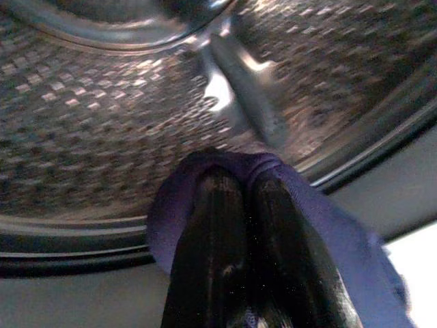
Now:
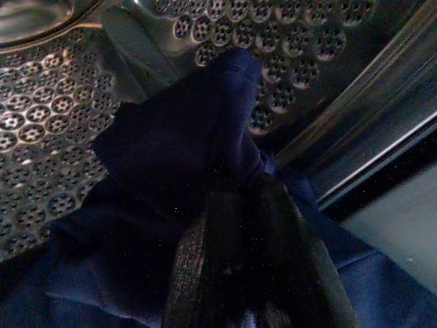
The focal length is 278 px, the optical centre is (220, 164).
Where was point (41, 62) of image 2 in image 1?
[150, 73]
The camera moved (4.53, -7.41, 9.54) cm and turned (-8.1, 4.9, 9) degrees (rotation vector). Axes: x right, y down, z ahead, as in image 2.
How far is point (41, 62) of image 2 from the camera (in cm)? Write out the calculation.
In image 1: (150, 73)
Lens distortion: small
Corrected for the turn = (150, 73) rotated by (8.1, -4.9, -9) degrees = (101, 39)
Disparity in x = 101 - 41 = 60 px
Pixels from centre = 101 - 220 = -119 px
Depth = (focal length * move right - pixels from centre * move ahead) / disparity = (278 * 4.53 - (-119) * 9.54) / 60 = (1259.34 - (-1135.26)) / 60 = 2394.6 / 60 = 39.9 cm
